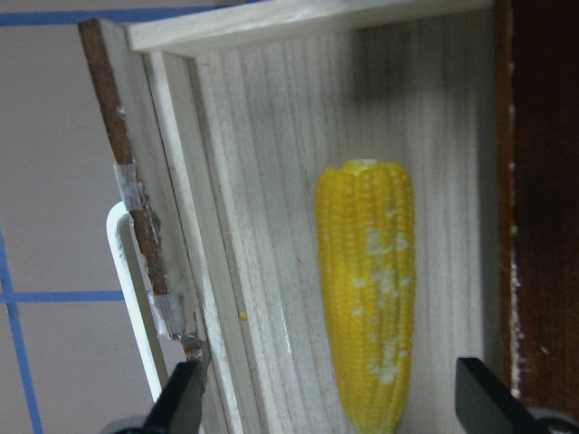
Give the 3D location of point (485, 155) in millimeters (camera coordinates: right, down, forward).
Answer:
(108, -35, 235)

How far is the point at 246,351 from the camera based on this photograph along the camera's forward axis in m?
0.27

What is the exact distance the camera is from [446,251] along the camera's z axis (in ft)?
0.82

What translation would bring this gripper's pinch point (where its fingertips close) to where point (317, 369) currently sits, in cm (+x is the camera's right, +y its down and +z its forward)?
(0.4, 4.3, 11.9)

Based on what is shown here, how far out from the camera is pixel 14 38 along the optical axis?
0.34 metres

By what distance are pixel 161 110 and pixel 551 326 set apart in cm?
20.3

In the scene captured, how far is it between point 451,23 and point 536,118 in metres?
0.08

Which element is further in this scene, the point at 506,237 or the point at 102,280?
the point at 102,280

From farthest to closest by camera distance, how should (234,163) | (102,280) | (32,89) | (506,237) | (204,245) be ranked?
(102,280) > (32,89) > (234,163) > (204,245) > (506,237)

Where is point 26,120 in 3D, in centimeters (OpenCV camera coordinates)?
(-22.7, -8.4, 35.8)

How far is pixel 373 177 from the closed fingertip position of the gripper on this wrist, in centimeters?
9.7

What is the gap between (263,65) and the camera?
0.23m

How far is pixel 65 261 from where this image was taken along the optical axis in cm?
38.7

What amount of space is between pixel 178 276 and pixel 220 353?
0.06 metres

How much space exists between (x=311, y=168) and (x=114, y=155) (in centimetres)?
10.9

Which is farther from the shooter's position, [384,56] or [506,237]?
[384,56]

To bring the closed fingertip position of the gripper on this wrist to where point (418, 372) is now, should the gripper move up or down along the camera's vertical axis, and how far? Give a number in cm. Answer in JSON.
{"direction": "down", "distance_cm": 4.3}

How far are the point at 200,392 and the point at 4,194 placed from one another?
1.078 feet

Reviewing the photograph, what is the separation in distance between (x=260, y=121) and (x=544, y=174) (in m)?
0.14

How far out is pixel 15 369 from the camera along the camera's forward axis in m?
0.41

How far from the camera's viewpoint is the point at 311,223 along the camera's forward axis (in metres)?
0.25

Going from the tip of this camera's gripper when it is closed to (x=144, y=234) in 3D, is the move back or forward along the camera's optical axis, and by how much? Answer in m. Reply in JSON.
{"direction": "forward", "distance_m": 0.023}

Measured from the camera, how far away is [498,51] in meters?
0.18

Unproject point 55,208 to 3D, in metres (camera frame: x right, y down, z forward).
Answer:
(-0.212, -0.009, 0.376)

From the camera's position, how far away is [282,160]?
9.50 inches

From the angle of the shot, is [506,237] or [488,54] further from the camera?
[488,54]

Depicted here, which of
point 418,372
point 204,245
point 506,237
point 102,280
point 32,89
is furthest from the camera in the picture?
point 102,280
